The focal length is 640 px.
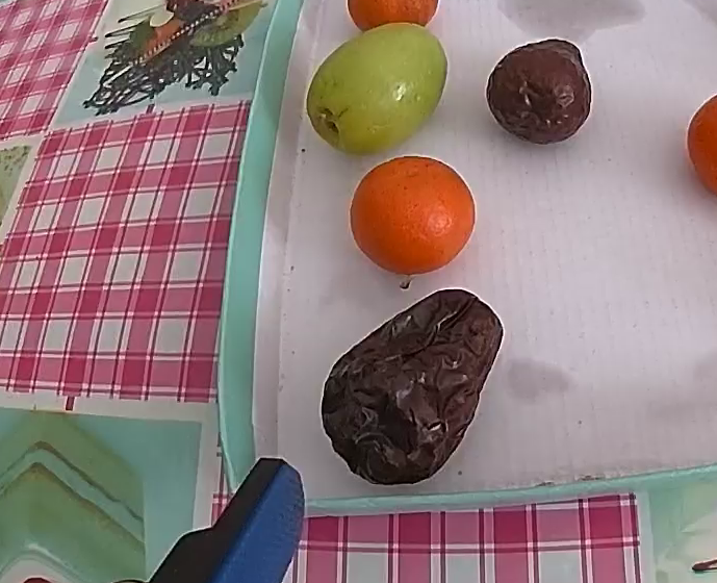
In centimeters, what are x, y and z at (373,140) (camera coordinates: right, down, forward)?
(0.4, -4.9, 20.6)

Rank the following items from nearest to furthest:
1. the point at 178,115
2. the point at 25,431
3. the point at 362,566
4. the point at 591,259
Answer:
the point at 362,566 → the point at 591,259 → the point at 25,431 → the point at 178,115

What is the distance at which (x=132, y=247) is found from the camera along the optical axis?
0.23 metres

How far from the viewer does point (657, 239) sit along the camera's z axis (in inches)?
7.32

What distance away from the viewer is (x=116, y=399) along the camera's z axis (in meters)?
0.21

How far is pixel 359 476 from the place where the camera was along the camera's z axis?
0.523 feet

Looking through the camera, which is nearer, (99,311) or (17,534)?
(17,534)

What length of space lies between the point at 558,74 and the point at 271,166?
9.8cm

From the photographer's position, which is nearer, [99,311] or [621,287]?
[621,287]

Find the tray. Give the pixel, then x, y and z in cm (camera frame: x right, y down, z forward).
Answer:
(248, 249), at (-3.4, -1.3, 19.2)

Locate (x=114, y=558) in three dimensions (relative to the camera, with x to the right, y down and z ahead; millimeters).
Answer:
(-82, 82, 181)

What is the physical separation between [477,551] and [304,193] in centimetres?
13.0

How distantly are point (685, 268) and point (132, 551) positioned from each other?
196 mm

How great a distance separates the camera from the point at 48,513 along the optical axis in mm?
193

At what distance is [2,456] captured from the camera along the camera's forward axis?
0.677 ft

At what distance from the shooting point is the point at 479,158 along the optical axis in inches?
8.38

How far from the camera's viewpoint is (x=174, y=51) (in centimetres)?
28.3
